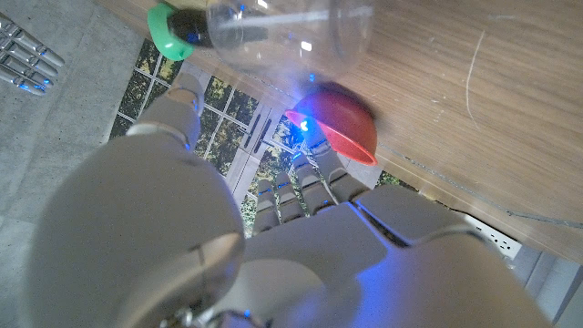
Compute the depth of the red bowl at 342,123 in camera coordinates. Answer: Roughly 25.5 centimeters.
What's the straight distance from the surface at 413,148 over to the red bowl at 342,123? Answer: My estimate is 15.5 centimeters.
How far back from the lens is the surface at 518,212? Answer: 32.9 centimeters.
